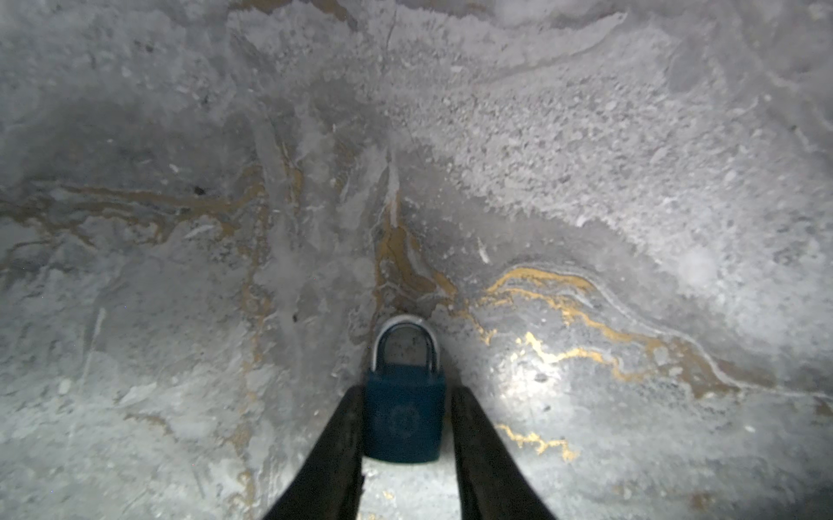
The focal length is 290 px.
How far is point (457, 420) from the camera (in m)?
0.085
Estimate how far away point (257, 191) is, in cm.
9.3
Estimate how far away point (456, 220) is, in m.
0.092
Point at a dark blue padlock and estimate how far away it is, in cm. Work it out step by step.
Pixel: (406, 388)
Opposite edges: (366, 386), (445, 391)
Size in pixels = √((445 - 366)² + (391 - 386)²) = 79 px
Real size ≈ 2.4 cm
Distance from the camera = focal length × real size / size in pixels = 290 × 2.4 / 79 = 8.8 cm
